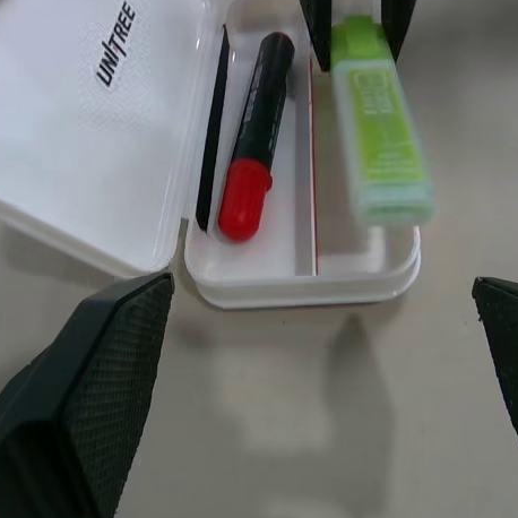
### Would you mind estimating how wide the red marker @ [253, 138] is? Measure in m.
~0.016 m

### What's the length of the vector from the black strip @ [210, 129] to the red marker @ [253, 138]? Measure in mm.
~26 mm

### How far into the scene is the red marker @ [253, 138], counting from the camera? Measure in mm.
~188 mm

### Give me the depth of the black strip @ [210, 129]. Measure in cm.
~20.2 cm

